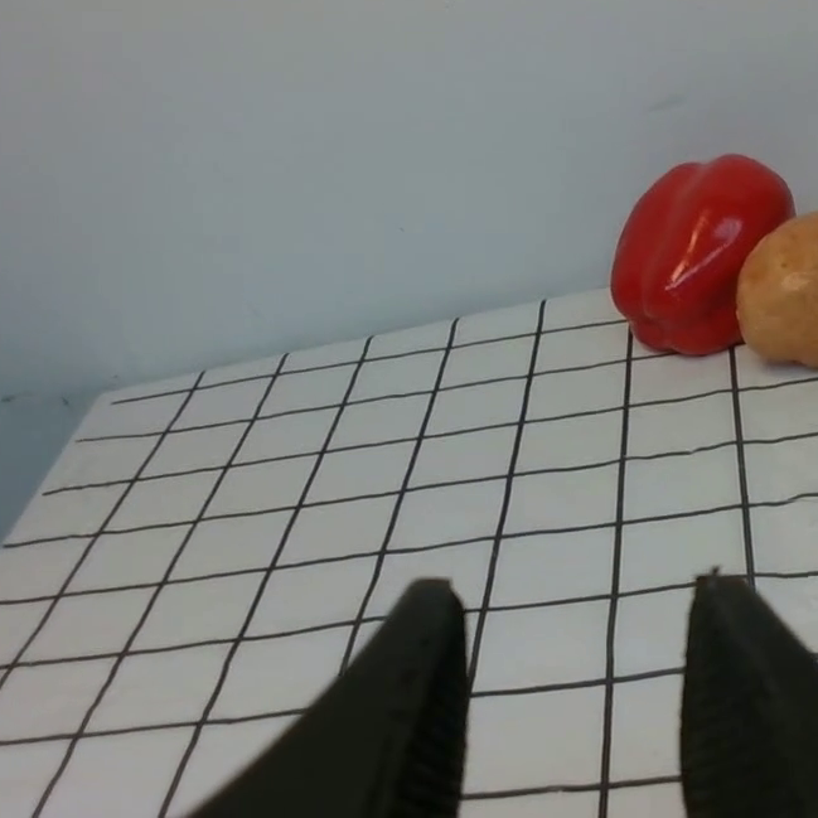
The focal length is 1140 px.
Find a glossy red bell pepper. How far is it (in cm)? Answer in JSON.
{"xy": [716, 204], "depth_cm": 48.5}
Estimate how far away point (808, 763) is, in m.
0.080
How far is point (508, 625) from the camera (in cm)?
38.8
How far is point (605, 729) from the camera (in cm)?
33.9
